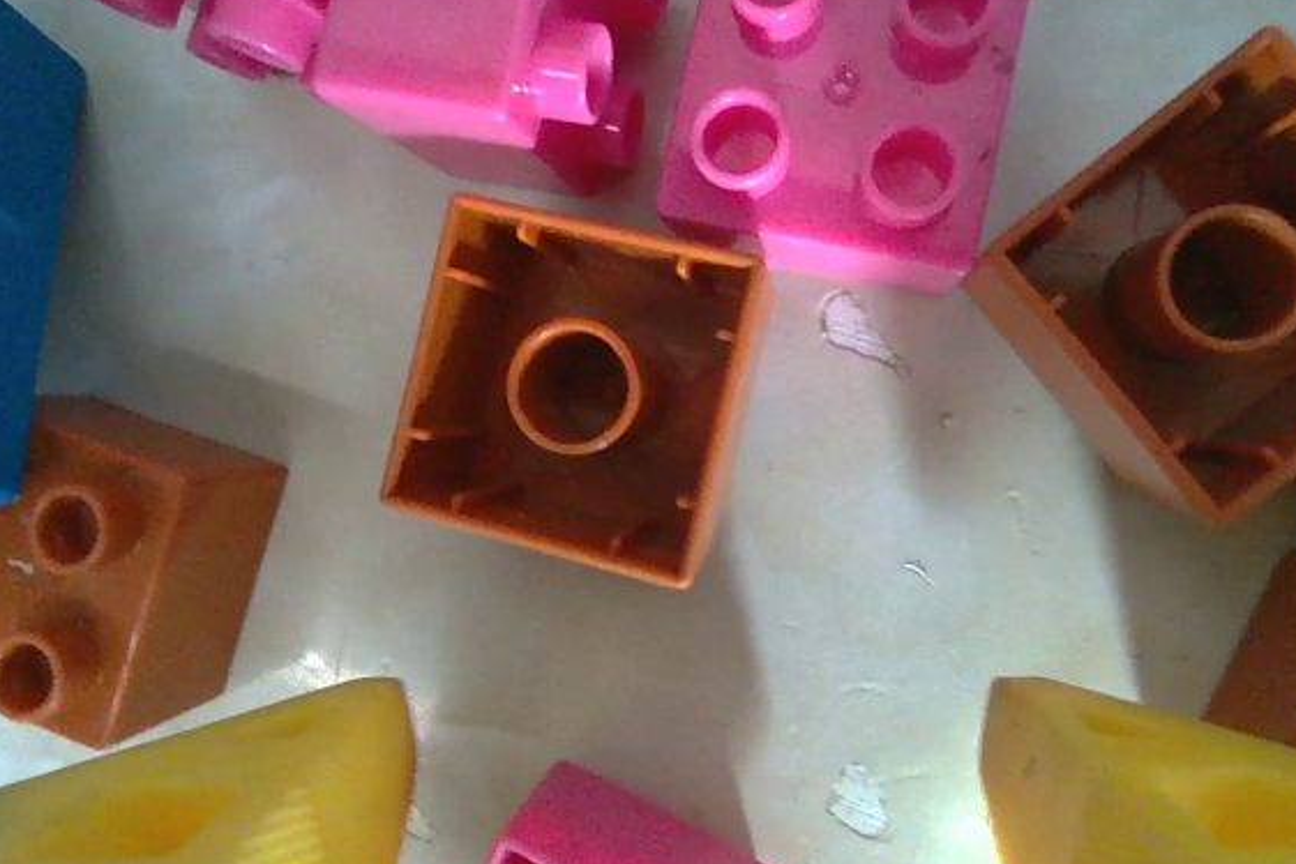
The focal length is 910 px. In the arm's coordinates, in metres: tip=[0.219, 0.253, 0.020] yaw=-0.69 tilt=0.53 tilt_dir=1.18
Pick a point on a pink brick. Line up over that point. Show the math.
Pink brick: pixel (637, 862)
Going straight down, the gripper lands at: (718, 689)
Offset right in the picture ≈ -0.006 m
Offset up in the picture ≈ -0.014 m
Picture right, in the arm's axes = (cos(yaw), sin(yaw)) = (cos(-0.69), sin(-0.69)) = (0.771, -0.637)
Picture up, in the arm's axes = (-sin(yaw), cos(yaw)) = (0.637, 0.771)
Move = offset right × picture right + offset up × picture up = -0.006 × (0.771, -0.637) + (-0.014) × (0.637, 0.771) = (-0.014, -0.007) m
New position = tip + move = (0.219, 0.253) + (-0.014, -0.007) = (0.205, 0.246) m
Distance to move = √((-0.014)² + (-0.007)²) = 0.016 m
Lined up before moving (within 0.02 m)? 0.016 < 0.02, so yes
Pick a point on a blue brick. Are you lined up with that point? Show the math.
Blue brick: pixel (3, 238)
Going straight down, the gripper lands at: (718, 689)
Offset right in the picture ≈ -0.077 m
Offset up in the picture ≈ 0.051 m
Picture right, in the arm's axes = (cos(yaw), sin(yaw)) = (cos(-0.69), sin(-0.69)) = (0.771, -0.637)
Picture up, in the arm's axes = (-sin(yaw), cos(yaw)) = (0.637, 0.771)
Move = offset right × picture right + offset up × picture up = -0.077 × (0.771, -0.637) + 0.051 × (0.637, 0.771) = (-0.027, 0.088) m
New position = tip + move = (0.219, 0.253) + (-0.027, 0.088) = (0.192, 0.341) m
Distance to move = √((-0.027)² + 0.088²) = 0.092 m
Lined up (within 0.02 m)? 0.092 ≥ 0.02, so no
